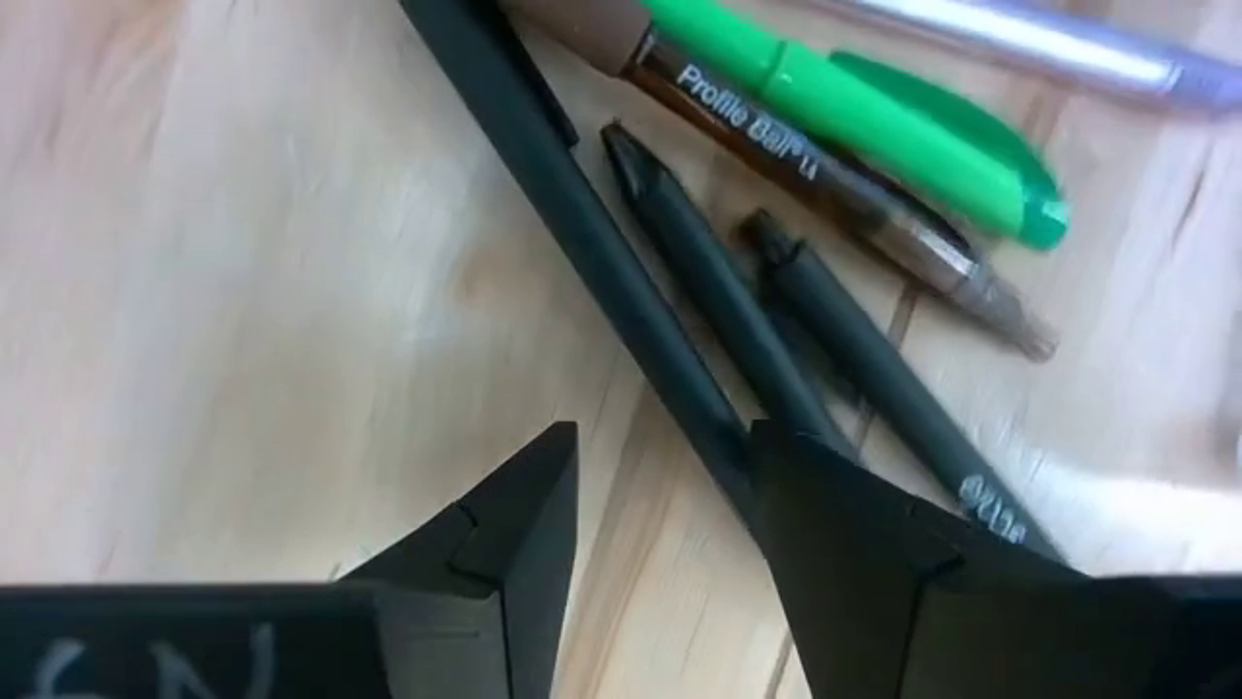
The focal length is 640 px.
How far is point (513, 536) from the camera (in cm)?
6.6
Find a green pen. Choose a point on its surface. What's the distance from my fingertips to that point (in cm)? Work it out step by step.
Where the fingertips would meet: pixel (680, 456), depth ≈ 10.9 cm
Green pen: pixel (860, 103), depth ≈ 10.6 cm
Ahead = object depth − fingertip depth = 10.6 − 10.9 = -0.3 cm
Right of the fingertips ≈ 3.0 cm
Down from the fingertips ≈ -6.0 cm
Straight-line distance = √(ahead² + right² + down²) = √((-0.3)² + 3.0² + (-6.0)²) = 6.7 cm
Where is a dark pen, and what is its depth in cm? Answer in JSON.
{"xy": [800, 280], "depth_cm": 11.1}
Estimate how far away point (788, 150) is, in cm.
10.6
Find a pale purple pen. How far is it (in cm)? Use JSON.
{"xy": [1062, 45], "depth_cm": 11.5}
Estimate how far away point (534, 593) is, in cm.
6.9
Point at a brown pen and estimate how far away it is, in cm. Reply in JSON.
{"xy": [602, 28], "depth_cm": 9.8}
